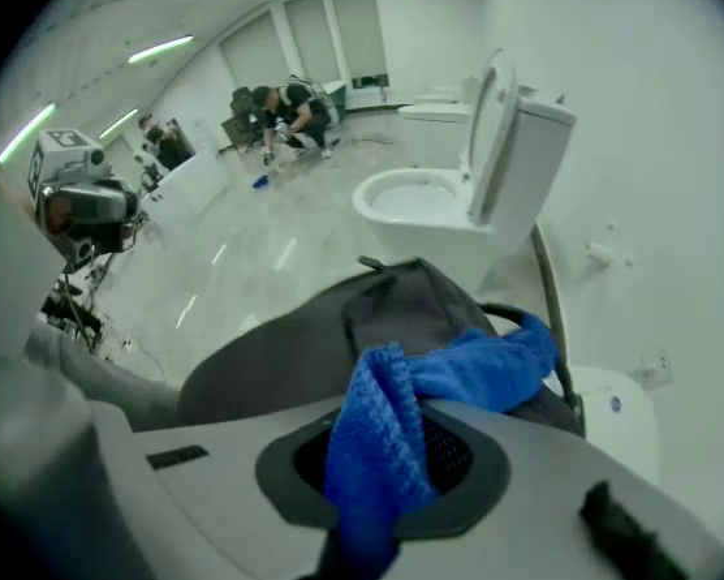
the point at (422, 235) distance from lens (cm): 57.3
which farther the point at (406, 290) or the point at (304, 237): point at (304, 237)
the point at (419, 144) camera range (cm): 114.4
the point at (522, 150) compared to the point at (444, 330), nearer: point at (444, 330)
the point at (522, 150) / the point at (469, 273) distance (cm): 46.1
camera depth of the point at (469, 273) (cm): 65.7
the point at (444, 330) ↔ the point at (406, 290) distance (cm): 4.7
